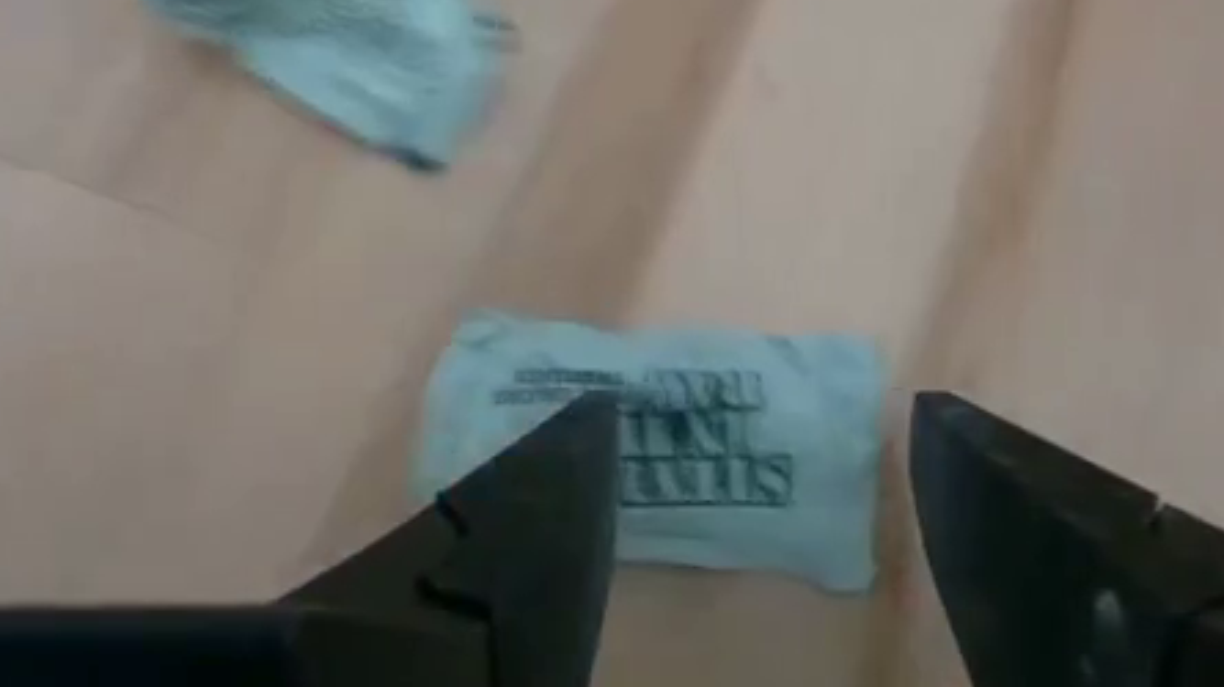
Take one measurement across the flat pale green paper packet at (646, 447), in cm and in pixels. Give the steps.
Actual span: about 2.9 cm
Opposite edges: (640, 560), (654, 330)
Span in the image = sqrt((654 - 640)^2 + (560 - 330)^2) = 230 px
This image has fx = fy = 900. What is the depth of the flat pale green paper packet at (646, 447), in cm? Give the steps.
Depth = focal length * actual span / span in the image = 900 * 2.9 / 230 = 11.3 cm
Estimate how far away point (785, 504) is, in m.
0.112
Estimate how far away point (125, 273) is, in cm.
11.9
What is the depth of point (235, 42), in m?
0.127
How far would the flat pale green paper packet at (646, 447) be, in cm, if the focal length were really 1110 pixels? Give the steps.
Depth = focal length * actual span / span in the image = 1110 * 2.9 / 230 = 14.0 cm
